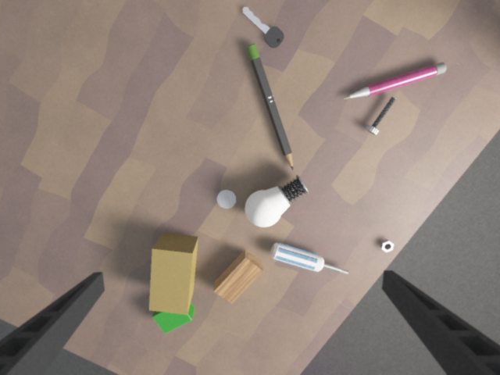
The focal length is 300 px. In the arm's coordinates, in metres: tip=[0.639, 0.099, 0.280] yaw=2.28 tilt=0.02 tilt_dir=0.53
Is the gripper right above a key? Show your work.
Key: at (268, 31)
Where the gripper would land: (241, 164)
Offset right in the image: about 0.030 m
Offset up in the image: about 0.142 m
Image right, in the arm's axes = (cos(yaw), sin(yaw)) = (cos(2.28), sin(2.28)) = (-0.651, 0.759)
Image up, in the arm's axes = (-sin(yaw), cos(yaw)) = (-0.759, -0.651)
Move = offset right * image right + offset up * image up = 0.030 * (-0.651, 0.759) + 0.142 * (-0.759, -0.651) = (-0.127, -0.070) m
Target = tip + move = (0.639, 0.099) + (-0.127, -0.070) = (0.512, 0.029) m
Length of the move = sqrt((-0.127)^2 + (-0.070)^2) = 0.145 m
Lined up (within 0.02 m)? 0.145 >= 0.02, so no
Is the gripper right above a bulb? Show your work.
Bulb: at (273, 202)
Where the gripper would land: (241, 164)
Offset right in the image: about 0.034 m
Offset up in the image: about -0.036 m
Image right, in the arm's axes = (cos(yaw), sin(yaw)) = (cos(2.28), sin(2.28)) = (-0.651, 0.759)
Image up, in the arm's axes = (-sin(yaw), cos(yaw)) = (-0.759, -0.651)
Move = offset right * image right + offset up * image up = 0.034 * (-0.651, 0.759) + (-0.036) * (-0.759, -0.651) = (0.005, 0.049) m
Target = tip + move = (0.639, 0.099) + (0.005, 0.049) = (0.644, 0.148) m
Length of the move = sqrt(0.005^2 + 0.049^2) = 0.049 m
Lined up (within 0.02 m)? 0.049 >= 0.02, so no
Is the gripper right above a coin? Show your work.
Coin: at (226, 198)
Where the gripper would land: (241, 164)
Offset right in the image: about -0.018 m
Offset up in the image: about -0.041 m
Image right, in the arm's axes = (cos(yaw), sin(yaw)) = (cos(2.28), sin(2.28)) = (-0.651, 0.759)
Image up, in the arm's axes = (-sin(yaw), cos(yaw)) = (-0.759, -0.651)
Move = offset right * image right + offset up * image up = -0.018 * (-0.651, 0.759) + (-0.041) * (-0.759, -0.651) = (0.043, 0.013) m
Target = tip + move = (0.639, 0.099) + (0.043, 0.013) = (0.682, 0.112) m
Length of the move = sqrt(0.043^2 + 0.013^2) = 0.045 m
Lined up (within 0.02 m)? 0.045 >= 0.02, so no
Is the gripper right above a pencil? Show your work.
Pencil: at (269, 102)
Where the gripper would land: (241, 164)
Offset right in the image: about 0.031 m
Offset up in the image: about 0.070 m
Image right, in the arm's axes = (cos(yaw), sin(yaw)) = (cos(2.28), sin(2.28)) = (-0.651, 0.759)
Image up, in the arm's axes = (-sin(yaw), cos(yaw)) = (-0.759, -0.651)
Move = offset right * image right + offset up * image up = 0.031 * (-0.651, 0.759) + 0.070 * (-0.759, -0.651) = (-0.073, -0.022) m
Target = tip + move = (0.639, 0.099) + (-0.073, -0.022) = (0.566, 0.077) m
Length of the move = sqrt((-0.073)^2 + (-0.022)^2) = 0.076 m
Lined up (within 0.02 m)? 0.076 >= 0.02, so no
